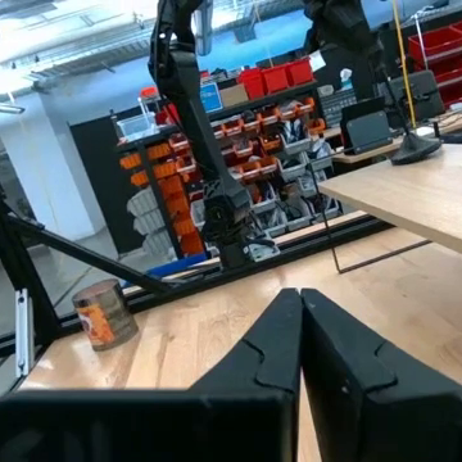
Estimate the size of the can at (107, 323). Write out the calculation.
Real size ≈ 10.3 cm
Edges: (92, 284), (117, 345)
Apparent size = √((117 - 92)² + (345 - 284)²) = 66 px
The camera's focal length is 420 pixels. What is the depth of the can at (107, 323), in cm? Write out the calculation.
Distance = focal length × real size / apparent size = 420 × 10.3 / 66 = 65.5 cm
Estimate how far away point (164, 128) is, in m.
2.727
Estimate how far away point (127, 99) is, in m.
4.693
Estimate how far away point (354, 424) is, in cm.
6.2
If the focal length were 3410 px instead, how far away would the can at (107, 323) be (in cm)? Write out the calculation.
Distance = focal length × real size / apparent size = 3410 × 10.3 / 66 = 532.2 cm
